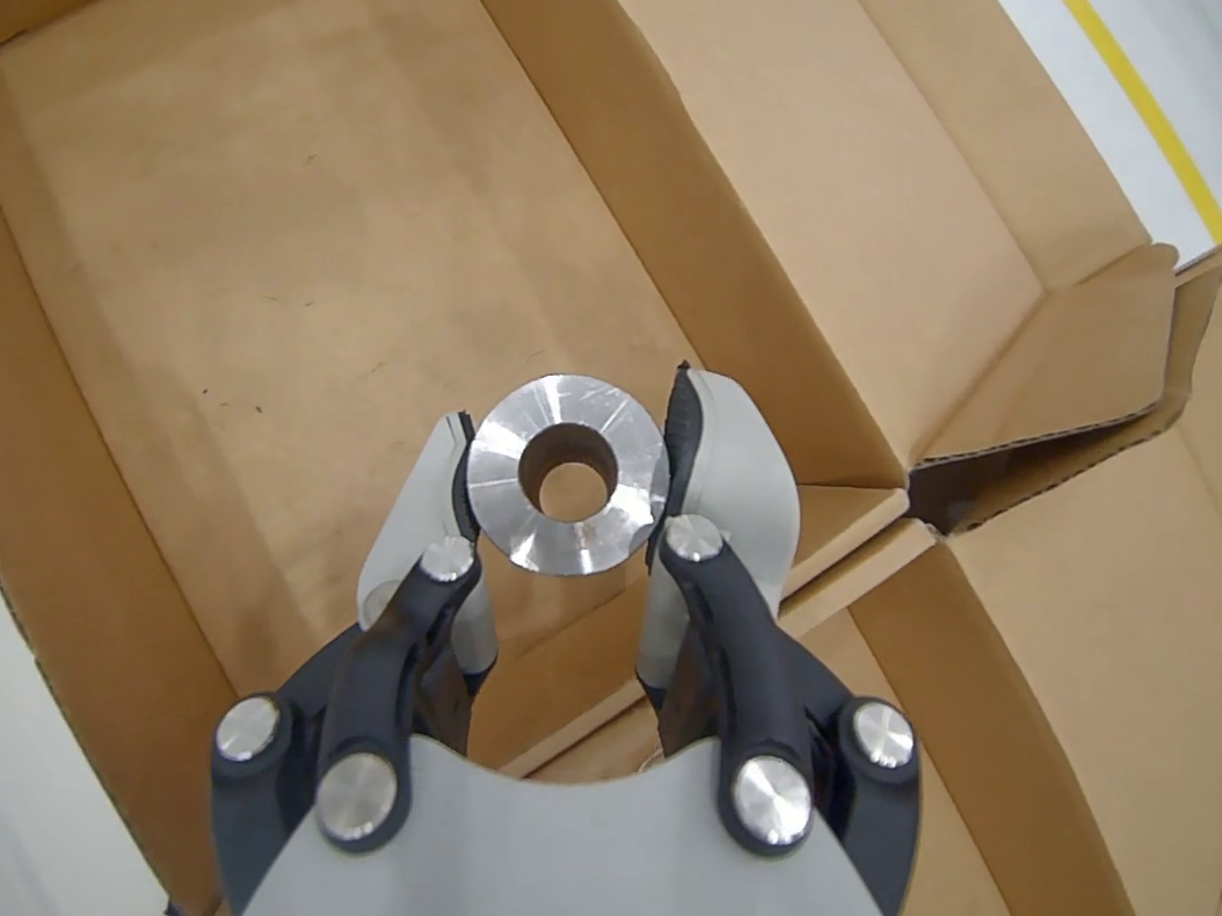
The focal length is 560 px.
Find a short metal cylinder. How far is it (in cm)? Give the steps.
Location: (548, 423)
Edge pixels: (466, 474), (668, 474)
Size in pixels = 668 - 466 = 202 px
Real size: about 3.8 cm
Depth = focal length * real size / size in pixels = 560 * 3.8 / 202 = 10.5 cm
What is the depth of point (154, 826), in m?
0.122
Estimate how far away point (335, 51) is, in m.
0.212
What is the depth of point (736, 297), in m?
0.175
